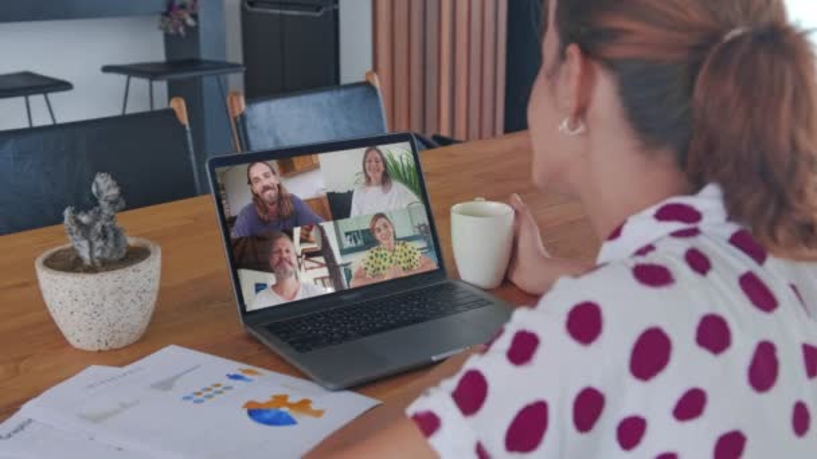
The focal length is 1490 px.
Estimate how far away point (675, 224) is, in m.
1.375
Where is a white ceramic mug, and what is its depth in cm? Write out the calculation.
Position in the image: (483, 240)
Edge pixels: (480, 197), (483, 287)
Span in the image = √((483 − 480)² + (287 − 197)²) = 90 px
Real span ≈ 11.7 cm
Depth = focal length × real span / span in the image = 1490 × 11.7 / 90 = 193.7 cm
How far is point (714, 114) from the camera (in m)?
1.349
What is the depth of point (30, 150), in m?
2.276
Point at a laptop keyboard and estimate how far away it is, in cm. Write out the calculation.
Position in the image: (374, 316)
Edge pixels: (274, 334), (487, 299)
Span in the image = √((487 − 274)² + (334 − 299)²) = 216 px
Real span ≈ 26.2 cm
Depth = focal length × real span / span in the image = 1490 × 26.2 / 216 = 180.7 cm
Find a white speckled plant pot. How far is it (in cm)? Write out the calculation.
Position in the image: (102, 299)
Edge pixels: (49, 309), (157, 290)
Span in the image = √((157 − 49)² + (309 − 290)²) = 110 px
Real span ≈ 12.9 cm
Depth = focal length × real span / span in the image = 1490 × 12.9 / 110 = 174.7 cm
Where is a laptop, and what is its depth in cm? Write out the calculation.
Position in the image: (344, 259)
Edge pixels: (215, 157), (454, 353)
Span in the image = √((454 − 215)² + (353 − 157)²) = 309 px
Real span ≈ 38.2 cm
Depth = focal length × real span / span in the image = 1490 × 38.2 / 309 = 184.2 cm
